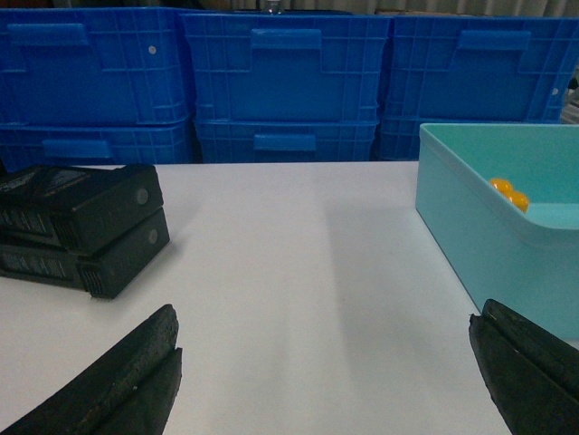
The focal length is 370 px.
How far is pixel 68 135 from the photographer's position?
0.563m

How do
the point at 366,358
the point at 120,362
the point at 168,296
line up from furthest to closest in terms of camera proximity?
the point at 168,296, the point at 366,358, the point at 120,362

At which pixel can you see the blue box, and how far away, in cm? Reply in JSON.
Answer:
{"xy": [488, 227], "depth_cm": 26.4}

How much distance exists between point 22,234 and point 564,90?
2.501 ft

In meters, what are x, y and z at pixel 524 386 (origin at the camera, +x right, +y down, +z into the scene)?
(0.052, 0.037, 0.084)

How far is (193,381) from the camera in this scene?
0.774 feet

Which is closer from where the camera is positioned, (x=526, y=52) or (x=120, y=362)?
(x=120, y=362)

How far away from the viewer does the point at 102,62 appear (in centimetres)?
50.8

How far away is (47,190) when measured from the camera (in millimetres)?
280

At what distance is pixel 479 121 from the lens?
62.3cm

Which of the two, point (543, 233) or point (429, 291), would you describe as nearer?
point (543, 233)

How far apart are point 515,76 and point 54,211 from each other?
658 mm

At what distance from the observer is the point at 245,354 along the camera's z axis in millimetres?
255

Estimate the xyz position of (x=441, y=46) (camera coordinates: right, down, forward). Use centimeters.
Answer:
(22.2, -28.2, 56.5)

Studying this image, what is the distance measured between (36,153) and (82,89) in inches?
5.64

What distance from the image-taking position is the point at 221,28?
51.9cm

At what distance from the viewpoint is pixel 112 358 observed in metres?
0.075

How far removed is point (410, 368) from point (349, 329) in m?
0.051
